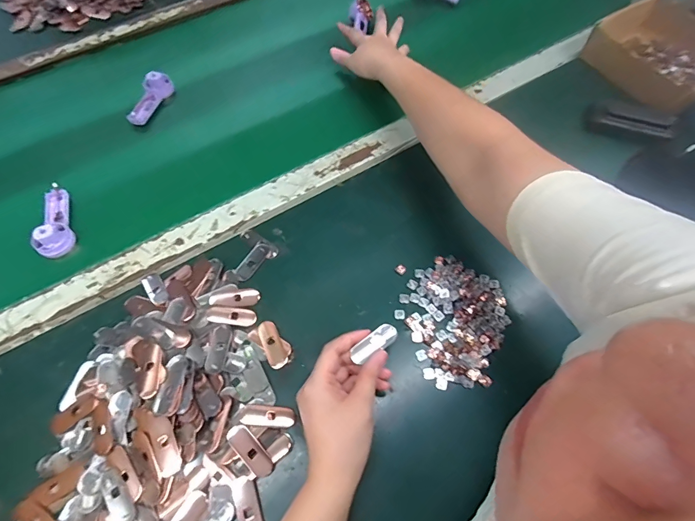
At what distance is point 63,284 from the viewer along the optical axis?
0.433 metres

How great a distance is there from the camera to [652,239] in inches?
9.13

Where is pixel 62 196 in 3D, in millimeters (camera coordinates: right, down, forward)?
(-355, -80, 487)

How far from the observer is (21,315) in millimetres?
413

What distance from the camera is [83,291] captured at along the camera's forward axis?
0.427m

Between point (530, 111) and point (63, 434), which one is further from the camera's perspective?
point (530, 111)

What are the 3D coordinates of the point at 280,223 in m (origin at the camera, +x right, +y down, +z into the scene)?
(-0.081, -0.045, 0.469)

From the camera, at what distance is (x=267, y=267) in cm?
44.2

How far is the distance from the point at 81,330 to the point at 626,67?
737 millimetres

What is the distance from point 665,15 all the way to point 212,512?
86.0cm

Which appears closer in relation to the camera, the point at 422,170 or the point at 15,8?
the point at 422,170

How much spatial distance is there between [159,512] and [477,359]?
31.6cm

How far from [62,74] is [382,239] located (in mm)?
580

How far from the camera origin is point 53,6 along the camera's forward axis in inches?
26.34

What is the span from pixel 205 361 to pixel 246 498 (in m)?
0.128

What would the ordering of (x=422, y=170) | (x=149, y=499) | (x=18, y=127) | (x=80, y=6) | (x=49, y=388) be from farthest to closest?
1. (x=80, y=6)
2. (x=18, y=127)
3. (x=422, y=170)
4. (x=49, y=388)
5. (x=149, y=499)

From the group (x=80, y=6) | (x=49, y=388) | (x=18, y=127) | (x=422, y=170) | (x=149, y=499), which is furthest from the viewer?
(x=80, y=6)

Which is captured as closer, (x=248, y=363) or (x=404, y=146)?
(x=248, y=363)

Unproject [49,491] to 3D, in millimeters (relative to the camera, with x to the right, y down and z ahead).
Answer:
(-258, 201, 339)

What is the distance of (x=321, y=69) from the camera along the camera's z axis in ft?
1.983

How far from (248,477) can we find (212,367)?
0.106 metres

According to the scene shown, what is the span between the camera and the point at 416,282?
43.0 cm

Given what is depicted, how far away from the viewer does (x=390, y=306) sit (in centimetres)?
41.9
